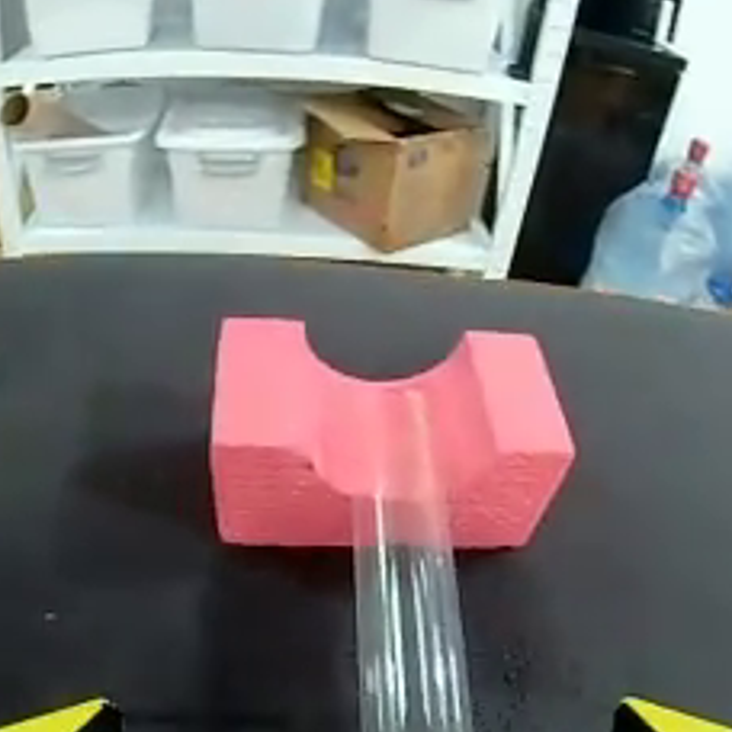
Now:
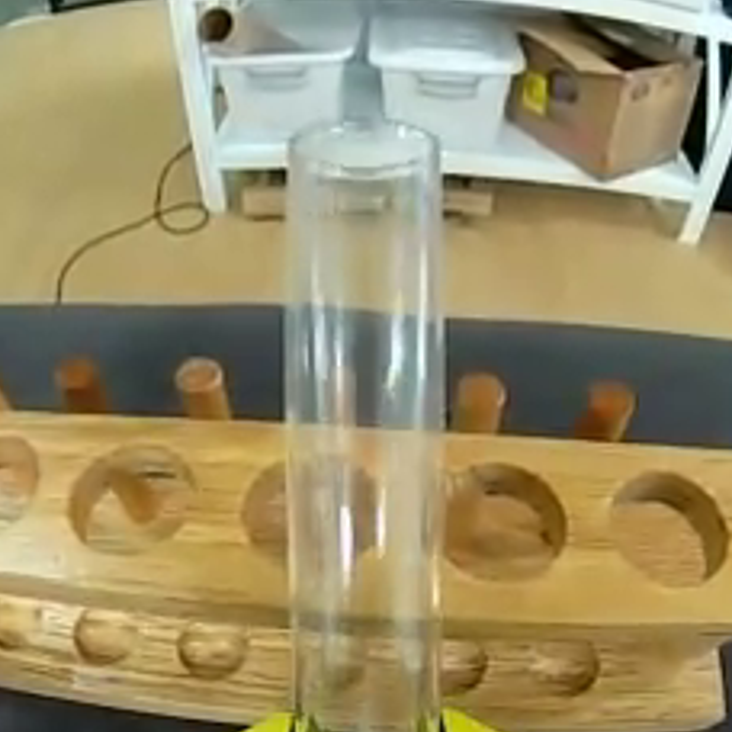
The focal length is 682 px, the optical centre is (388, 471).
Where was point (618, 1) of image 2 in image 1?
[396, 70]
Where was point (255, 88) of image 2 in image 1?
[53, 172]
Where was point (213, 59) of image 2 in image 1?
[18, 144]
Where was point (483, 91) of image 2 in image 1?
[264, 168]
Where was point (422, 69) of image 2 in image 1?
[203, 148]
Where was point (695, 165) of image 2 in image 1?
[490, 233]
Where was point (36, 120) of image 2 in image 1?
out of view
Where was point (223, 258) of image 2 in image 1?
hidden
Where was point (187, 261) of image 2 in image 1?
out of view
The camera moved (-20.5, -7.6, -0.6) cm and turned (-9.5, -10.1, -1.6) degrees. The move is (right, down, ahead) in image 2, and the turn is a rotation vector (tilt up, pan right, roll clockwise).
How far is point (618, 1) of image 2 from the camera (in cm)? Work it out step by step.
In image 1: (396, 70)
Lens distortion: too large to triangulate
Depth ≈ 97.3 cm
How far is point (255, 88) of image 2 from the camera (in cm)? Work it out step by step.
In image 1: (53, 172)
Lens distortion: too large to triangulate
Depth ≈ 122.1 cm
